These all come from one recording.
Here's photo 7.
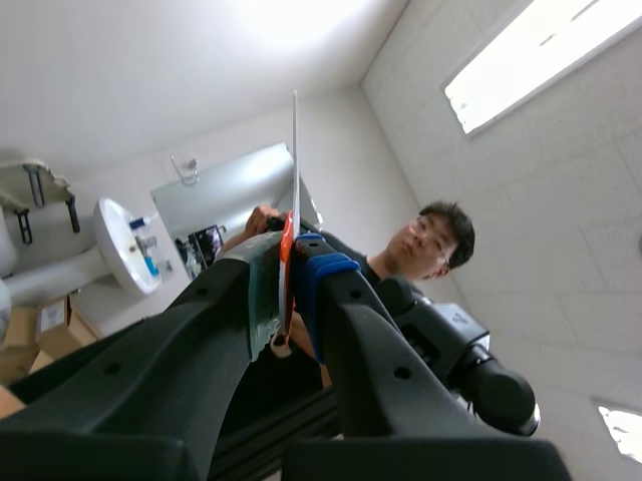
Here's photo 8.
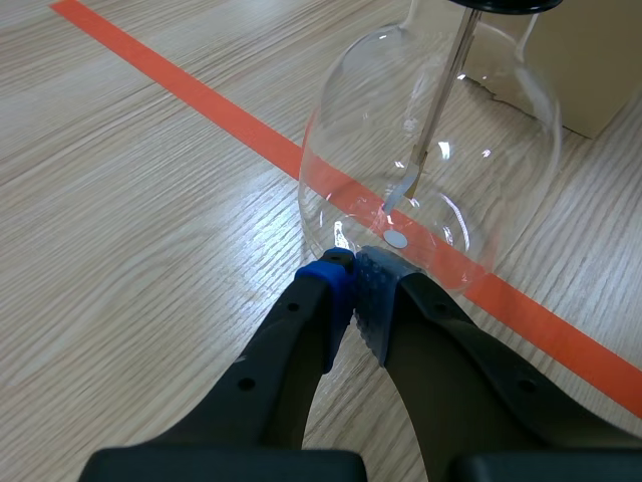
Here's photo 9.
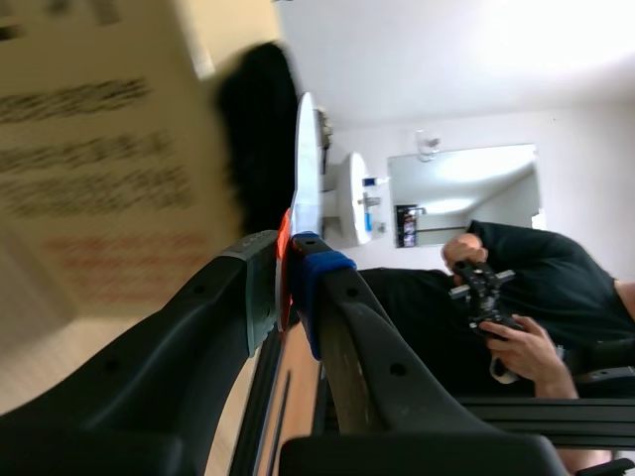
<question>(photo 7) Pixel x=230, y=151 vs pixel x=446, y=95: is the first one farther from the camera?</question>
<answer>Yes.</answer>
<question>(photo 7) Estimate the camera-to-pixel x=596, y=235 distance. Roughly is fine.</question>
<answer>Roughly 5 ft.</answer>
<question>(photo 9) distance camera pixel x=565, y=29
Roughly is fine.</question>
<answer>Roughly 5 ft.</answer>
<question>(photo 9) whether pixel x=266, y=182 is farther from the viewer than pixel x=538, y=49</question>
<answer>No.</answer>
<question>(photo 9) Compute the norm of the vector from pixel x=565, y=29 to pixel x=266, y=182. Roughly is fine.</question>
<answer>Roughly 6 ft.</answer>
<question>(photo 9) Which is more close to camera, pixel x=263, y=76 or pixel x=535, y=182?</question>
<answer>Pixel x=263, y=76.</answer>
